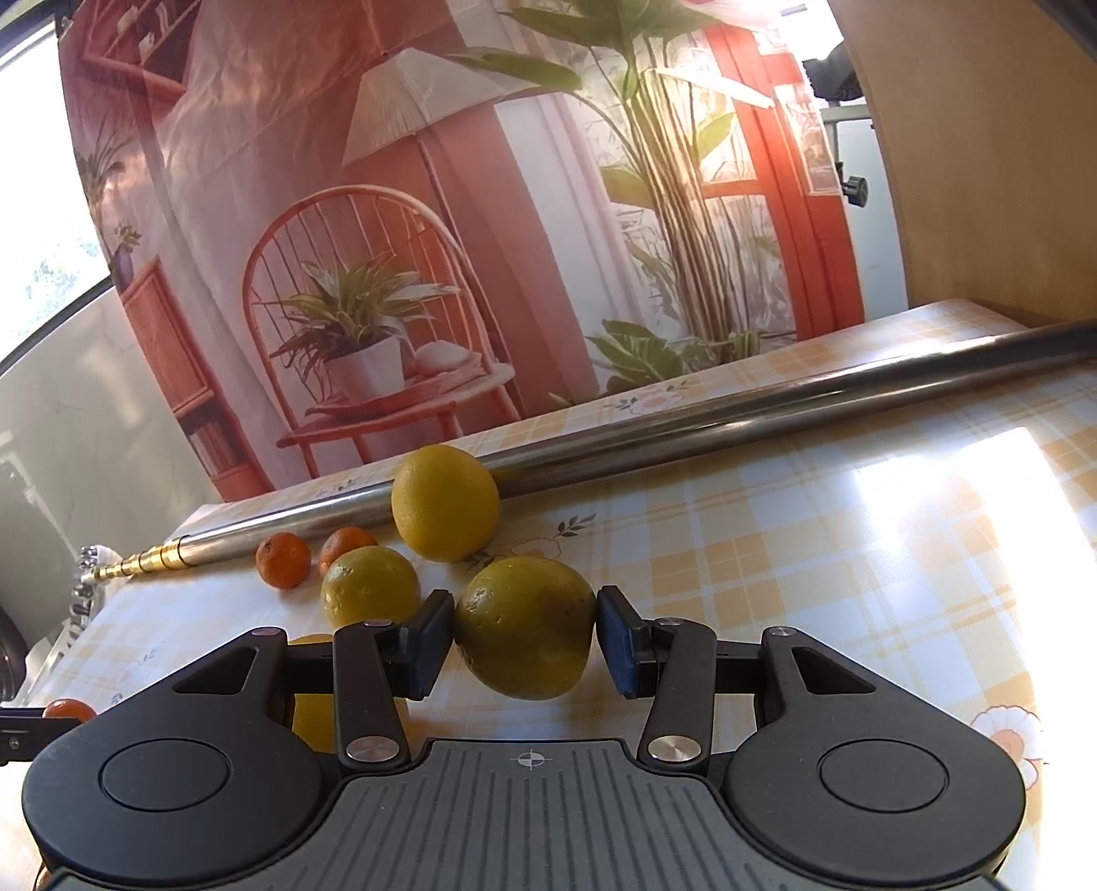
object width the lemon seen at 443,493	2.1in.
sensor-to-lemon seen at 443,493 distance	9.6in.
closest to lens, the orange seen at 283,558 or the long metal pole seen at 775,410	The long metal pole.
